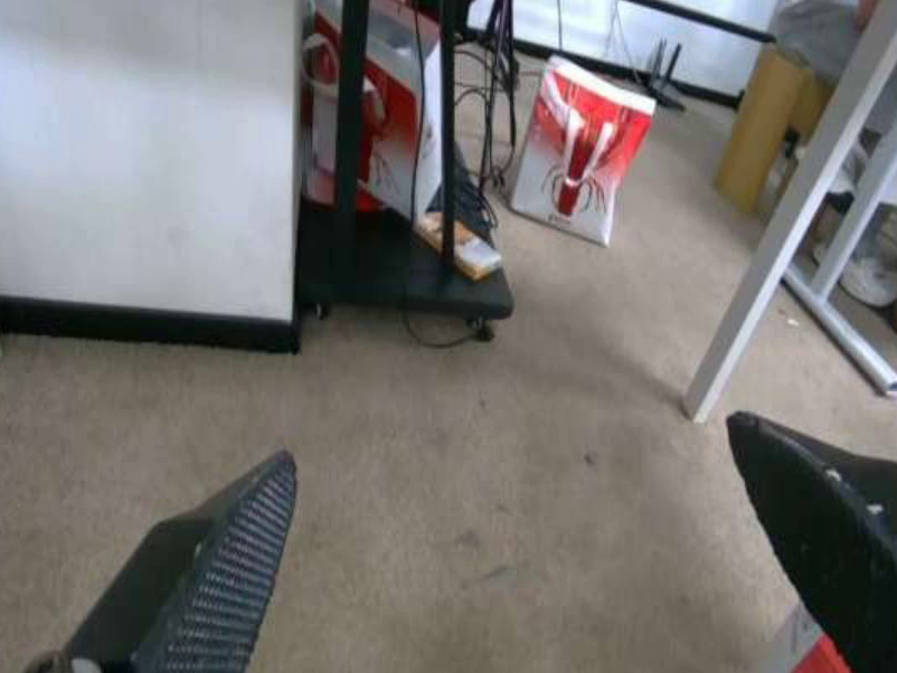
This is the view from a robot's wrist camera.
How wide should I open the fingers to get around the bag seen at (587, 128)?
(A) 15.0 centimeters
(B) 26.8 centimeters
(B) 26.8 centimeters
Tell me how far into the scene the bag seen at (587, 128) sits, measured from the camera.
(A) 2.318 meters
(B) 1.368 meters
(B) 1.368 meters
